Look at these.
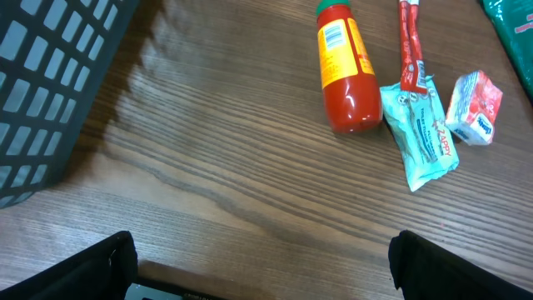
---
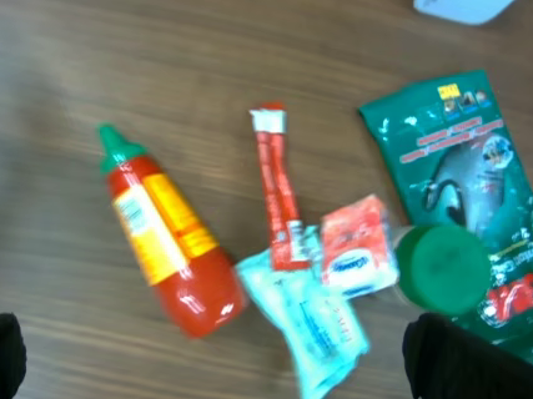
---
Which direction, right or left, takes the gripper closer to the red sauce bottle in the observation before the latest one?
right
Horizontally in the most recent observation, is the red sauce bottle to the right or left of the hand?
left
